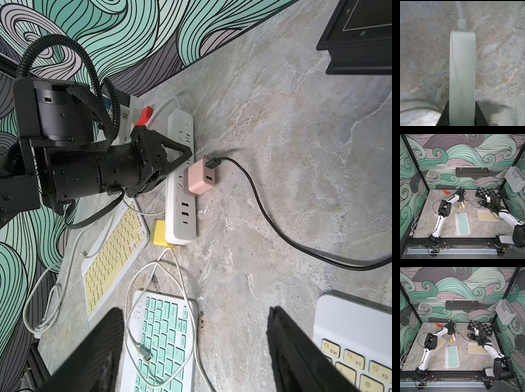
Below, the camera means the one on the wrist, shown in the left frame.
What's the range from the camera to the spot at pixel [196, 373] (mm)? 281 mm.
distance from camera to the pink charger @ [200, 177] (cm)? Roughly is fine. 33 cm.
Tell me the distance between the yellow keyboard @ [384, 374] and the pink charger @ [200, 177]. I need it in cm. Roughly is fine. 26 cm.
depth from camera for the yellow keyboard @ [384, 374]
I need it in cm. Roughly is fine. 17 cm.
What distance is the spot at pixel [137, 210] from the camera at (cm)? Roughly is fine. 46 cm.
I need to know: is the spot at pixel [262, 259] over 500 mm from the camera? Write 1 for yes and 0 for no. 0
